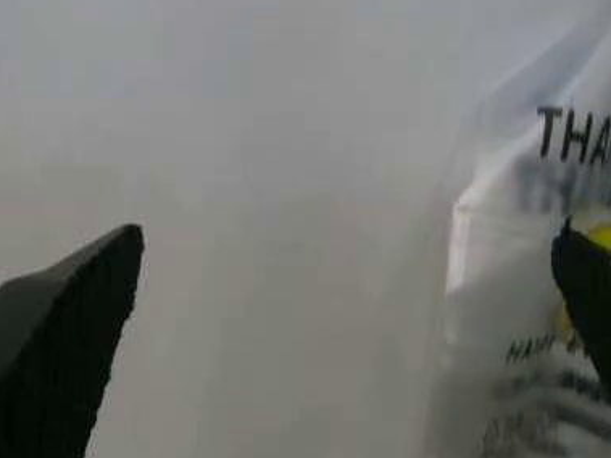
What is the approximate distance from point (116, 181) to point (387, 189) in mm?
233

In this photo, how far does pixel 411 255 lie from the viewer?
464 millimetres

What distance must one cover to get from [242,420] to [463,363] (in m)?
0.210

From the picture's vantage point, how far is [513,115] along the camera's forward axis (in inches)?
17.04

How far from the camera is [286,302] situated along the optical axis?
0.474m

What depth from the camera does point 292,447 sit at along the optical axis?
507 millimetres

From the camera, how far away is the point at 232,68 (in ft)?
1.410

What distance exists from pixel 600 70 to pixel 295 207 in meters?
0.255

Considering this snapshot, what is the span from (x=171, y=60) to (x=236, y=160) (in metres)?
0.080

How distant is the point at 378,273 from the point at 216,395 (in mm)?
176

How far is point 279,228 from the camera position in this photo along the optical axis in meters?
0.459

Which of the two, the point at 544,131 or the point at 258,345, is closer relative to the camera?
the point at 544,131

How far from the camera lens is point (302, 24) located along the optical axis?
0.422 metres

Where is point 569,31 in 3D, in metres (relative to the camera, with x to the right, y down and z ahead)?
(0.212, -0.118, 0.421)

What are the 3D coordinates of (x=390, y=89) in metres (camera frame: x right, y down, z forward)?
(0.071, -0.086, 0.432)

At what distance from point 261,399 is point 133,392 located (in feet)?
0.403

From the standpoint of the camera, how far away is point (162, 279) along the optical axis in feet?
1.542

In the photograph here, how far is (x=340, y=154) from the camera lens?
44.4 cm

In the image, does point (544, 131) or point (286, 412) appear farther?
point (286, 412)

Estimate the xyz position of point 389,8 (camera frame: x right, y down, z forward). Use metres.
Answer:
(0.067, -0.131, 0.419)
